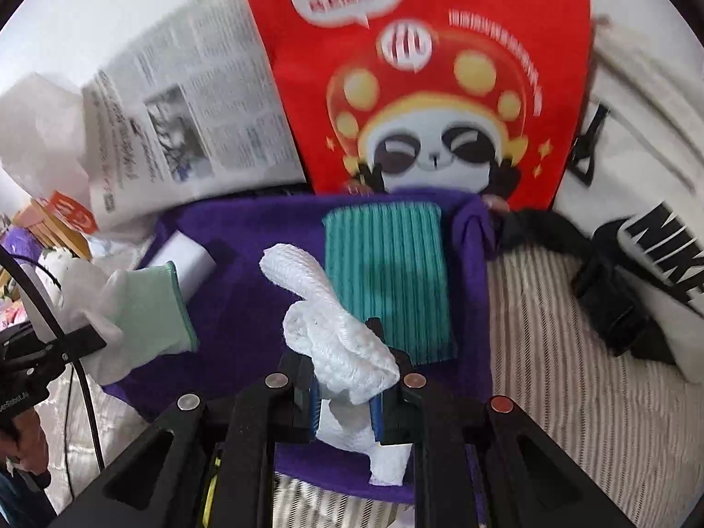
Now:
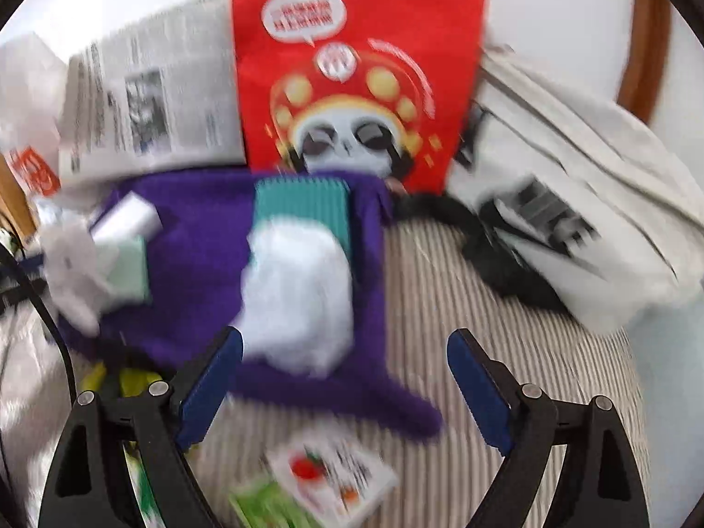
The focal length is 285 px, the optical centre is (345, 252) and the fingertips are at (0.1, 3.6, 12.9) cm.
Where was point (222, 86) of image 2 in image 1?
[258, 94]
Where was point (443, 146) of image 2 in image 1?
[553, 151]
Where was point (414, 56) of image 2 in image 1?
[511, 31]
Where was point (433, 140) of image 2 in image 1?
[541, 144]
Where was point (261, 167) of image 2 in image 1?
[327, 188]
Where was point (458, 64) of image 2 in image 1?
[566, 44]
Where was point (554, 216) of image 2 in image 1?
[677, 249]
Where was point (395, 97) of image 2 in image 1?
[491, 89]
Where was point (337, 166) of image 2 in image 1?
[422, 183]
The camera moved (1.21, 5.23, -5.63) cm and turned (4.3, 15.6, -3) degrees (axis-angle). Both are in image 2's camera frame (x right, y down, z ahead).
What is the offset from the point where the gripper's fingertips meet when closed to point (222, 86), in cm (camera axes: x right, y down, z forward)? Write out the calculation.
Same point in image 1: (258, 94)
Lens distortion: too large to triangulate
Estimated depth ≈ 23.7 cm
Right of the camera ≈ -12.7 cm
Down from the camera ≈ -17.0 cm
Offset = (right, down, depth) - fingertips = (-12.7, -17.0, 23.7) - (0.1, 3.6, 12.9) = (-12.8, -20.6, 10.8) cm
Is that point where the fingertips would close? no
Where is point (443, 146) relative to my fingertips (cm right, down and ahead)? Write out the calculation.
Same point in image 1: (553, 151)
Lens distortion: too large to triangulate
Estimated depth ≈ 26.4 cm
Right of the camera ≈ 10.0 cm
Down from the camera ≈ -10.8 cm
Offset = (right, down, depth) - fingertips = (10.0, -10.8, 26.4) - (0.1, 3.6, 12.9) = (9.9, -14.4, 13.5) cm
Is that point where the fingertips would close? no
